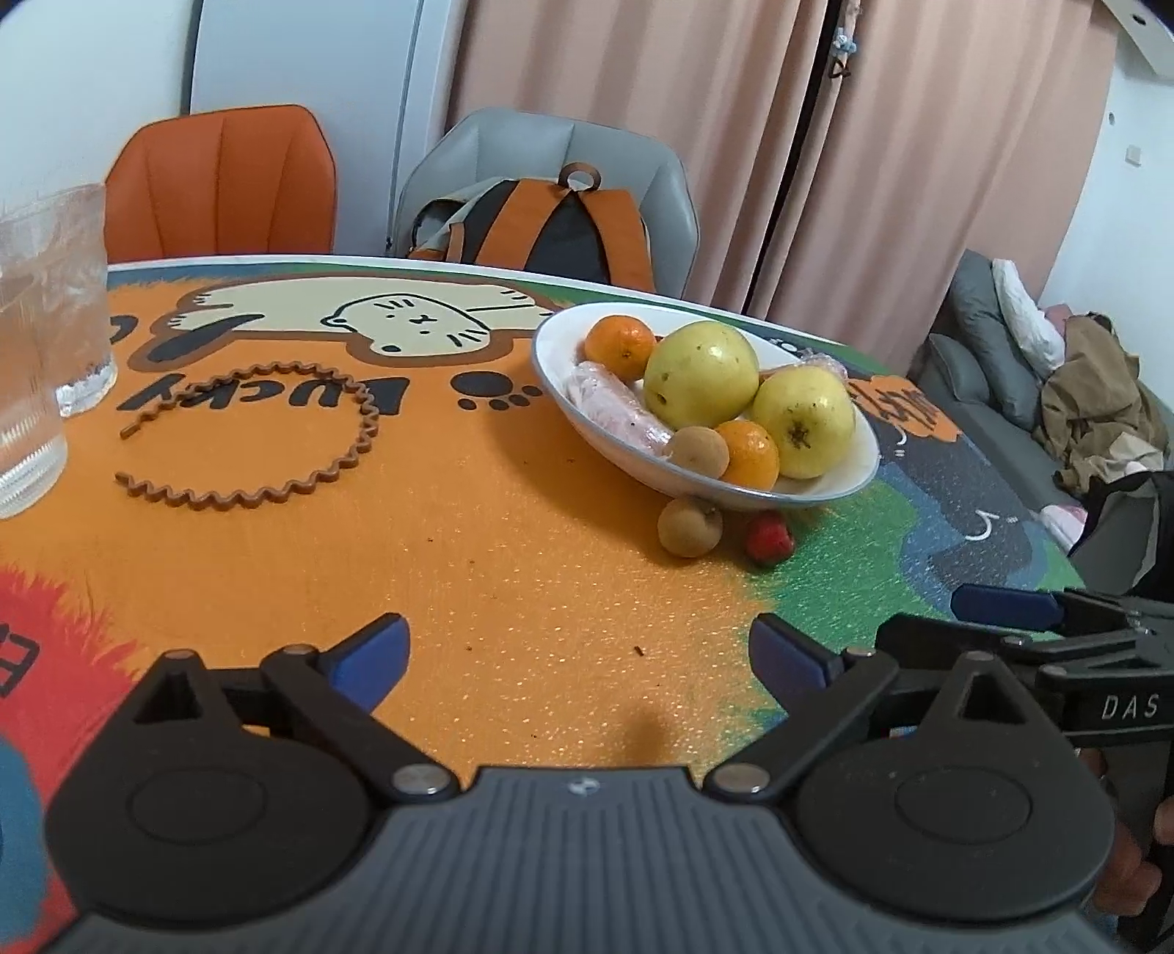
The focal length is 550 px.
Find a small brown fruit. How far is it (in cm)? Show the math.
Position in the image: (690, 525)
Edges: (657, 528), (722, 528)
Size in the image = 722 - 657 = 65 px
Physical size: about 2.7 cm
Depth = focal length * physical size / size in the image = 550 * 2.7 / 65 = 22.8 cm
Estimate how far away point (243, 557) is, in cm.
18.3
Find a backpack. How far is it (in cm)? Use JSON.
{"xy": [540, 227], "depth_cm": 70.0}
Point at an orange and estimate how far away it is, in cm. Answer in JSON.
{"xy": [752, 468], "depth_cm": 24.2}
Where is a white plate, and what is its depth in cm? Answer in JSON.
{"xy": [560, 336], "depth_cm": 30.7}
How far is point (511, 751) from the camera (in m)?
0.15
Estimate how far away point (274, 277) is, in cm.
39.8
